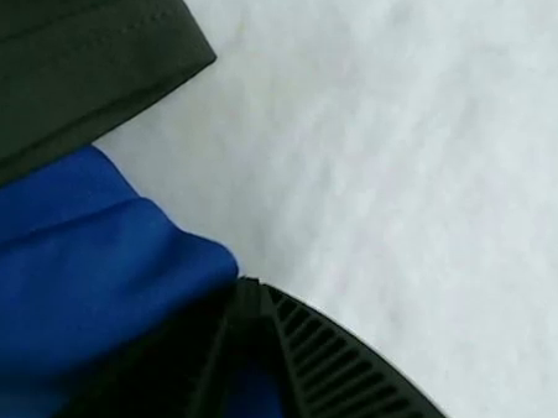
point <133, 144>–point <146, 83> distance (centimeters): 1.8
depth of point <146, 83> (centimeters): 11.1
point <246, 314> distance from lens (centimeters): 11.2
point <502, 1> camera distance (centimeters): 11.8
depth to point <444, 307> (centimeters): 13.0
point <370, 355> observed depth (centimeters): 9.9
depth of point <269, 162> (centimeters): 12.4
